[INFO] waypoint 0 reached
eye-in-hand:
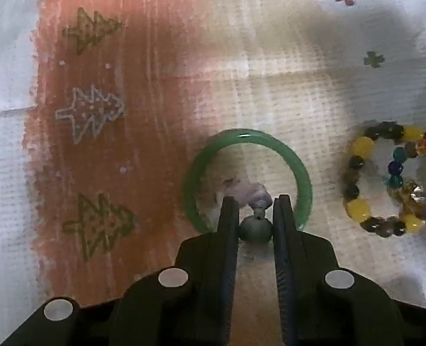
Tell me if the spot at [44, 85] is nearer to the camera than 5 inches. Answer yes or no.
no

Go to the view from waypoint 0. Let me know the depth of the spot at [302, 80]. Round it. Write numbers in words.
nine inches

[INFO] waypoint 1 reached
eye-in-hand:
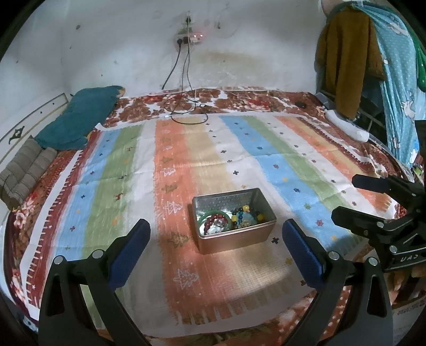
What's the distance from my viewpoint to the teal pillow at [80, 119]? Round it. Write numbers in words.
twenty-three inches

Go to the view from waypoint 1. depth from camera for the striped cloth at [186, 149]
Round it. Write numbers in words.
twenty-two inches

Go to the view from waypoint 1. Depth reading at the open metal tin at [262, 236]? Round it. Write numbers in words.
eleven inches

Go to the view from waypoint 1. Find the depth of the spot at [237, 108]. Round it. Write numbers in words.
thirty-seven inches

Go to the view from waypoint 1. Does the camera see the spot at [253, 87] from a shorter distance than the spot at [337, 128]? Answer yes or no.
no

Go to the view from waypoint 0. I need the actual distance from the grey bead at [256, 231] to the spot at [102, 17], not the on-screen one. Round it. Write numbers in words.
eight inches

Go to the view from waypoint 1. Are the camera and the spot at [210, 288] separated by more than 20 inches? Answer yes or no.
no

